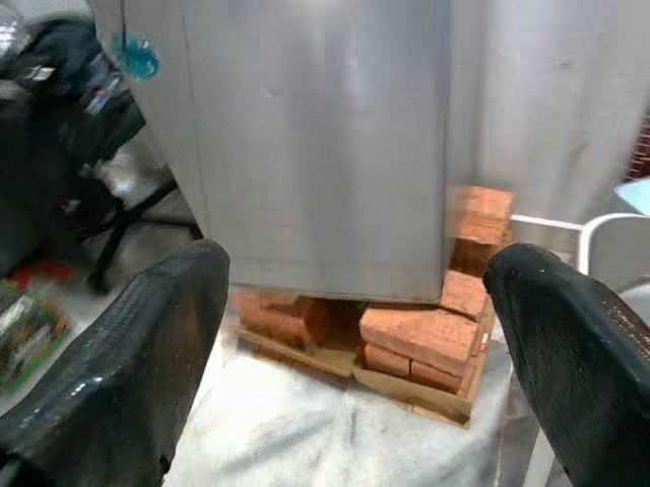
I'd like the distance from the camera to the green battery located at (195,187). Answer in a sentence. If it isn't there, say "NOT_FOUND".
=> NOT_FOUND
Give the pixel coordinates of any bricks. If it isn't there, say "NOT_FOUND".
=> (421,339)
